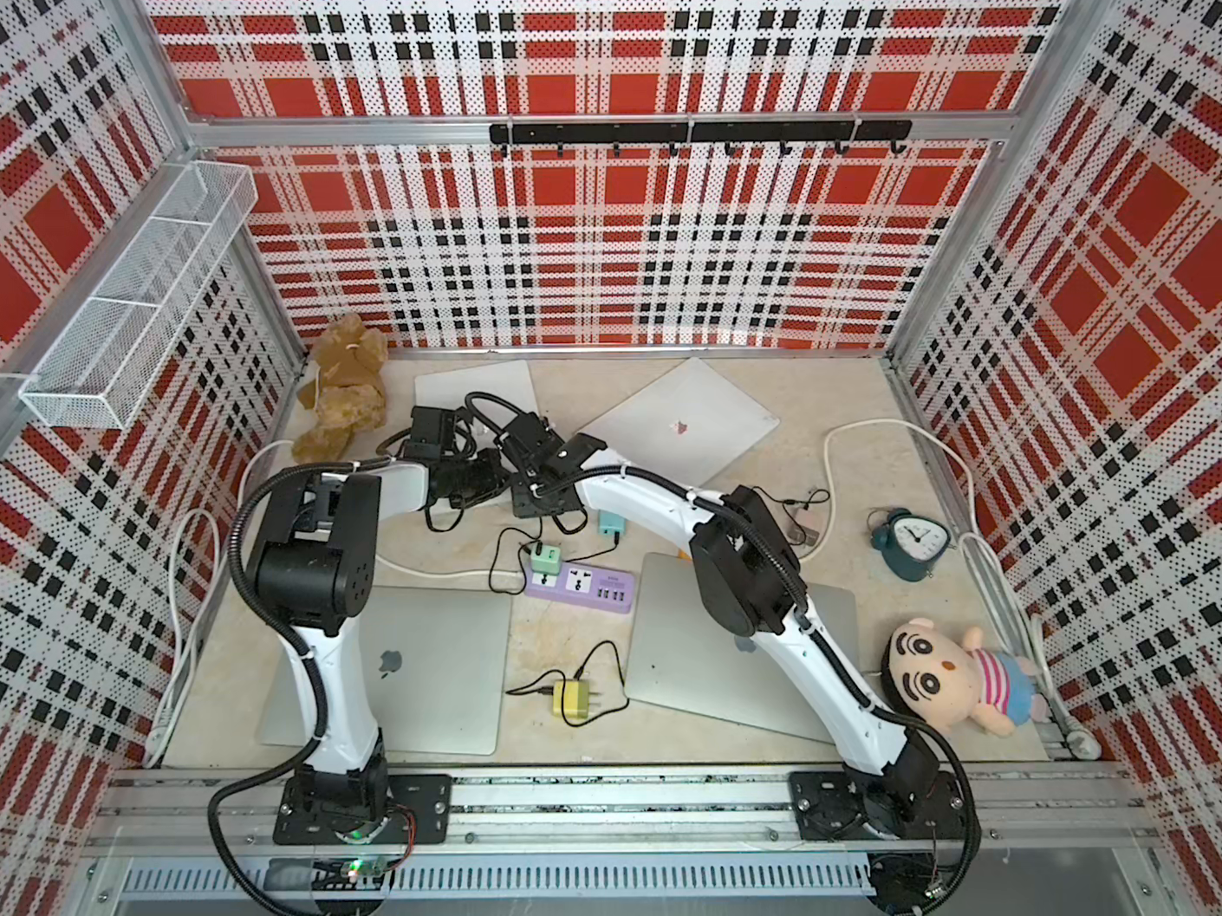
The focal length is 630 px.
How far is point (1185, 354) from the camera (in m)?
0.694
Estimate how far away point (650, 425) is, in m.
1.134
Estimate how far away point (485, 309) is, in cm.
122.1
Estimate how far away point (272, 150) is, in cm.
94.9
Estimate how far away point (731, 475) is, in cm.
105.1
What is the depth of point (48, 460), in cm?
69.1
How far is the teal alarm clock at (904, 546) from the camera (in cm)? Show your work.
Opposite edges: (897, 578), (912, 514)
Physical size ≈ 10.0 cm
Apparent size = √((912 - 897)² + (578 - 514)²) = 66 px
Distance from the camera = focal length × physical size / apparent size = 630 × 10.0 / 66 = 95.5 cm
